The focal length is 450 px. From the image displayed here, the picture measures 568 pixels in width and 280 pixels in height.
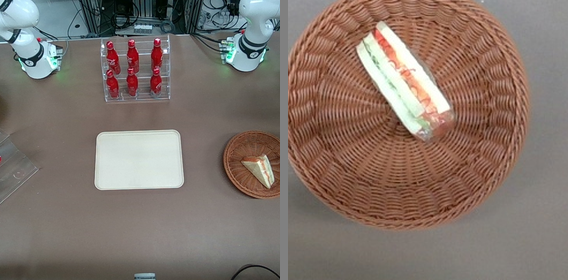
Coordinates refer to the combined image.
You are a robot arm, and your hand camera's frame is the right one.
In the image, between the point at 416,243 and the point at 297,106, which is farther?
the point at 416,243

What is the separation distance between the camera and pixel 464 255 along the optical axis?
0.63m

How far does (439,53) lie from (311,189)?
0.743 feet

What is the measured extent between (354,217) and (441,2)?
0.27 m

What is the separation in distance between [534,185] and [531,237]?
2.91 inches

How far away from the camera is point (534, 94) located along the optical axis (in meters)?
0.59

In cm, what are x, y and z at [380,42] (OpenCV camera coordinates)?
(-5.4, -10.9, 50.2)

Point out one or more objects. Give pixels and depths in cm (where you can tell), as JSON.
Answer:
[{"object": "clear-wrapped triangular sandwich", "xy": [405, 81]}, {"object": "round reddish-brown wicker basket", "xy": [320, 153], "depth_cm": 55.5}]

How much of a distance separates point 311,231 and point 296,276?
0.236 ft

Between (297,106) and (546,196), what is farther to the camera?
(546,196)

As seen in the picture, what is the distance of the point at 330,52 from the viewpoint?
1.745 feet

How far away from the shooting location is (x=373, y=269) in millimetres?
624

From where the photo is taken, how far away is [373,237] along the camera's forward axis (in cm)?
61.3

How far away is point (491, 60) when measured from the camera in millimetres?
538

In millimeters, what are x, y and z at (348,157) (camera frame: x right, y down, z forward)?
(-103, 22, 569)

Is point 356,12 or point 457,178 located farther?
point 457,178

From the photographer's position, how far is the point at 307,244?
23.89 inches

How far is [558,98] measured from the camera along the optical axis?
592 mm
